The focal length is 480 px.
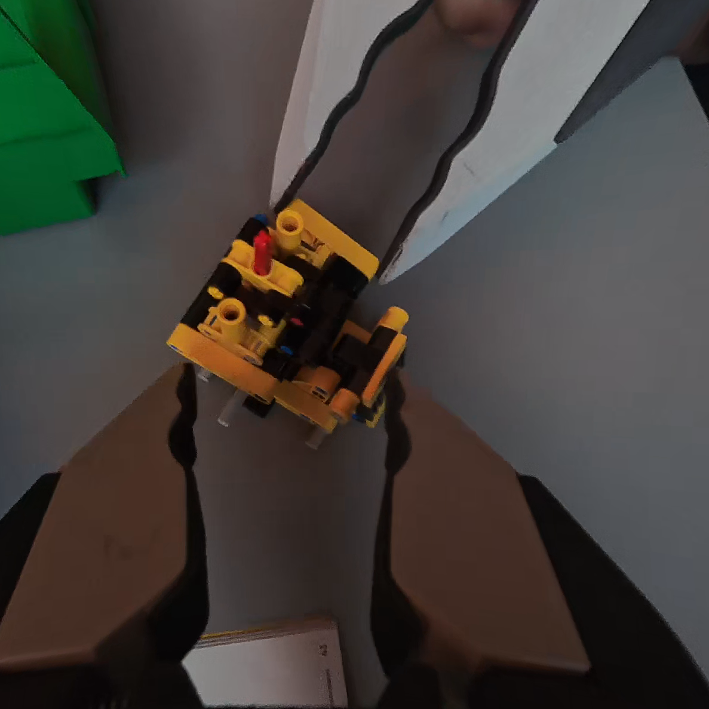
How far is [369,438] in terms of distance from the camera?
7.32 inches

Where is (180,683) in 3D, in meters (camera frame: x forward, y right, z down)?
(0.051, -0.021, 0.040)

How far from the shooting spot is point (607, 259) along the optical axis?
231 millimetres

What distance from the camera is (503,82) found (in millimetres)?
151

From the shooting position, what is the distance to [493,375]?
20.4 centimetres

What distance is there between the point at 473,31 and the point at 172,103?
0.120 meters

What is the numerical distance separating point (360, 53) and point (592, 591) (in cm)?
14.6

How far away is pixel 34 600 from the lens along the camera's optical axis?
0.059 m

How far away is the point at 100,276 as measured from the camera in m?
0.182

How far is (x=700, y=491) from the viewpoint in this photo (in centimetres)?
20.8

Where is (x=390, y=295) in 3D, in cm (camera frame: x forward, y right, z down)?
(20.5, 1.3, -2.2)

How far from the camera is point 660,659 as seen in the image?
0.206ft

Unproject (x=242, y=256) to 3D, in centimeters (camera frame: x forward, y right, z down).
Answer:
(14.6, -3.5, -2.8)

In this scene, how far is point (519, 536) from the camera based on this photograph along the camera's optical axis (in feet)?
0.262
